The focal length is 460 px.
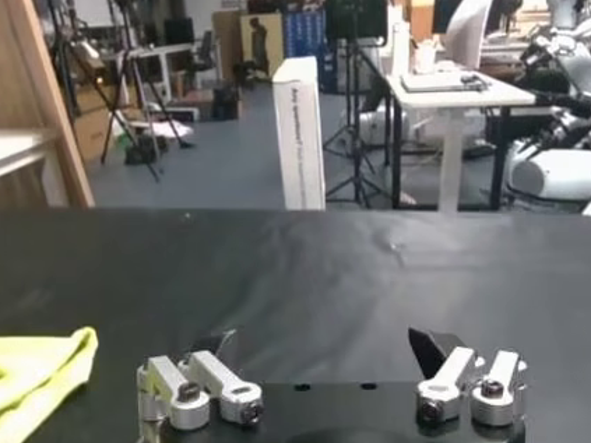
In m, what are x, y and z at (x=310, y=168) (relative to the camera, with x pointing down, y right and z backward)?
(-0.146, 0.042, -1.281)

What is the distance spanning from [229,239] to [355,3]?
1.90m

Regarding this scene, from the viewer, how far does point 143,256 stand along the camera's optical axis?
537 millimetres

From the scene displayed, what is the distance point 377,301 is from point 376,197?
2310 millimetres

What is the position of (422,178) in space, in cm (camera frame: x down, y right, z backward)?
(-28.5, 84.0, -303.7)

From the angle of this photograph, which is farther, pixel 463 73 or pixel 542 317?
pixel 463 73

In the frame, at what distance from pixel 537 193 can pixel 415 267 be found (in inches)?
96.36

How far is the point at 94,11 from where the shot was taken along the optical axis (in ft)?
16.20

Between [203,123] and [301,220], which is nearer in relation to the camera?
[301,220]

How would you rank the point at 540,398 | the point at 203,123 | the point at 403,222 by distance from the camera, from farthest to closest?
the point at 203,123 > the point at 403,222 > the point at 540,398

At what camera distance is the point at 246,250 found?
535mm

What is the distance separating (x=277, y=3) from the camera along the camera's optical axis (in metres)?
5.66

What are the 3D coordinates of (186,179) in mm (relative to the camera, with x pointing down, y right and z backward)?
(-306, -799, -3399)

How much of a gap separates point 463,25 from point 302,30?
371.9 centimetres

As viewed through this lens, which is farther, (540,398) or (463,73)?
(463,73)

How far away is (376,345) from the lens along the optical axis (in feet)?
1.22

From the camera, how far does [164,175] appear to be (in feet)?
11.45

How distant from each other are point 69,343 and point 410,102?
1133 mm

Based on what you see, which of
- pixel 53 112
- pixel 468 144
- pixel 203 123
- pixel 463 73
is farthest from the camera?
pixel 203 123

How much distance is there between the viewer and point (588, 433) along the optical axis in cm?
28.0

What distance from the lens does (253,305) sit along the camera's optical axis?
434mm

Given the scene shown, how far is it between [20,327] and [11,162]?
2.971 ft

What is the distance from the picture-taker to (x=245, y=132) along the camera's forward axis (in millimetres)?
4550
